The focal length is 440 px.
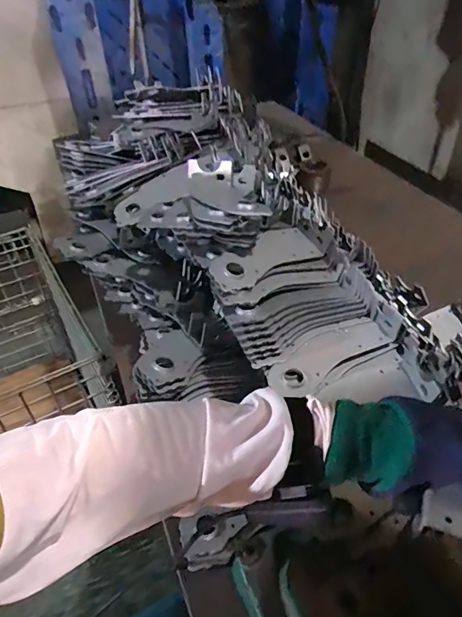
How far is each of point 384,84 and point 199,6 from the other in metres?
0.731

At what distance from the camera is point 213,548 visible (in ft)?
1.483

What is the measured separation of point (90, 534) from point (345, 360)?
1.070ft

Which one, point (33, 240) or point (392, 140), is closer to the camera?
point (33, 240)

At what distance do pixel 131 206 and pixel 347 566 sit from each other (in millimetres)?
510

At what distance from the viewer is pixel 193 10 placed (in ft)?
4.394

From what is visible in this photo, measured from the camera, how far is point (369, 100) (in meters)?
1.707

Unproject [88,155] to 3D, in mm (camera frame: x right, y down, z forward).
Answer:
(-277, -296, 846)

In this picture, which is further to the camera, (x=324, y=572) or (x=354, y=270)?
(x=354, y=270)

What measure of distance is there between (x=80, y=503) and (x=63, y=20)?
1.285 meters

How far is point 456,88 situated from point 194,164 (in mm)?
1172

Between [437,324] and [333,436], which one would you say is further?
[437,324]

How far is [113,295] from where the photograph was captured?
66.4 centimetres

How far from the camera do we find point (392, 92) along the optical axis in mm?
1608

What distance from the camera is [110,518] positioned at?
0.980 ft

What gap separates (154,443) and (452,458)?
20.9 cm

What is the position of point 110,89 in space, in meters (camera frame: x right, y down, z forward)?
(-0.415, -0.753, 1.499)

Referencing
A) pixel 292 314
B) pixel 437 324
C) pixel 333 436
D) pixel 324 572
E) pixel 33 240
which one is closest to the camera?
pixel 333 436

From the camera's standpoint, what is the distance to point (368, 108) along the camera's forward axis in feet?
5.622

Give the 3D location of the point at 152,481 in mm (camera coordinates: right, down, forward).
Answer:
(-53, 116, 292)

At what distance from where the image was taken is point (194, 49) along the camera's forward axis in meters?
1.469

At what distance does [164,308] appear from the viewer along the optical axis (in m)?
0.595

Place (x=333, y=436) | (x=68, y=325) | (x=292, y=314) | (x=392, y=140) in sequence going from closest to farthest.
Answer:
(x=333, y=436), (x=292, y=314), (x=68, y=325), (x=392, y=140)
